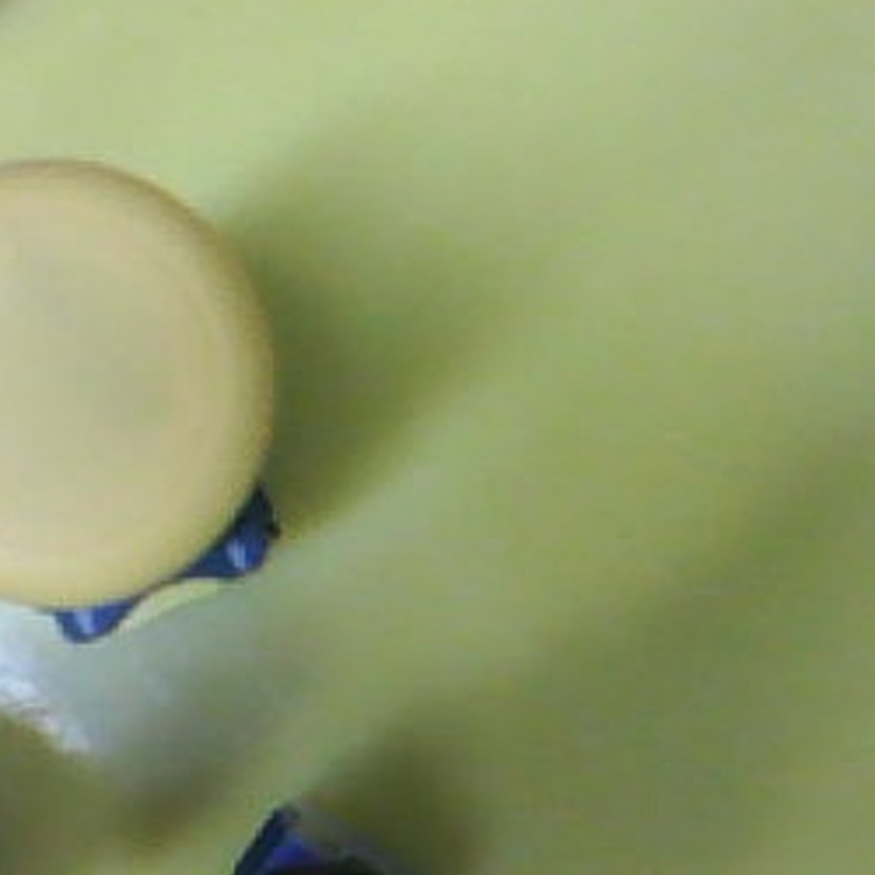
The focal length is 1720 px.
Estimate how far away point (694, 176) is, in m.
0.225
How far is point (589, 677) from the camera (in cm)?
22.7
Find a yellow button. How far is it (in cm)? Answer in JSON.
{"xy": [54, 337], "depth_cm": 15.1}
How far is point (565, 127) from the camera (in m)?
0.225
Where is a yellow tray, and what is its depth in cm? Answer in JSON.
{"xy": [817, 278], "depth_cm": 22.5}
